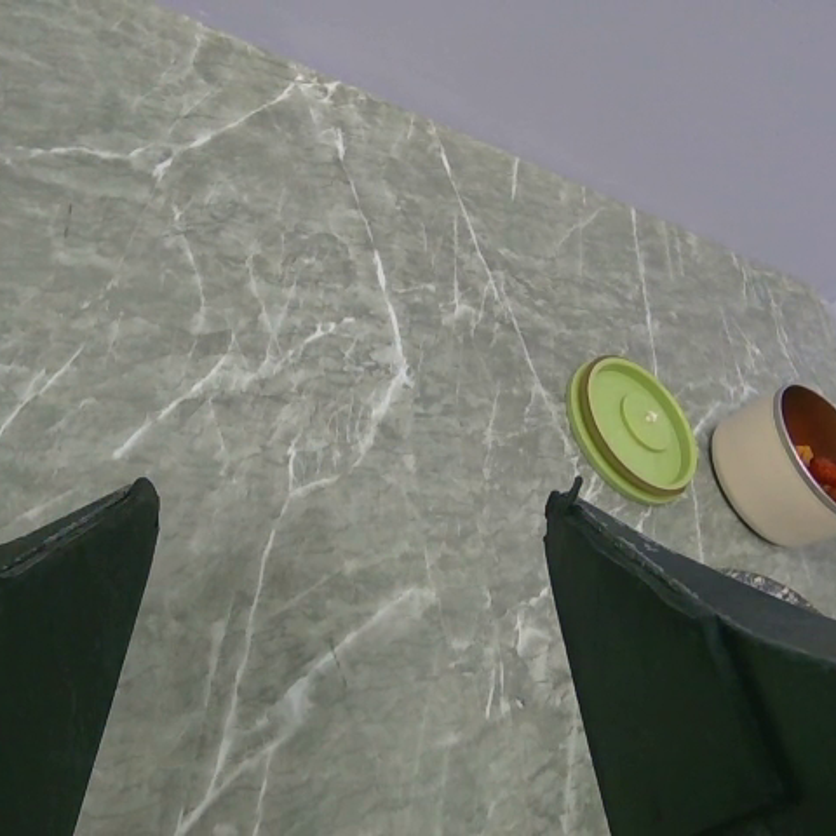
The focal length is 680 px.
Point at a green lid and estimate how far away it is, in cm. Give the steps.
Pixel: (631, 427)
Edge pixels: (587, 363), (675, 495)
Size in pixels = sqrt((675 - 587)^2 + (495 - 363)^2) = 159 px
Real size: about 10.9 cm
Distance from the camera = focal length * real size / size in pixels = 680 * 10.9 / 159 = 46.6 cm
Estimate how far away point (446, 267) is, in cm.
47.7
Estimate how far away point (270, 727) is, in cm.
27.8
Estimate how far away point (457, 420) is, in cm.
41.2
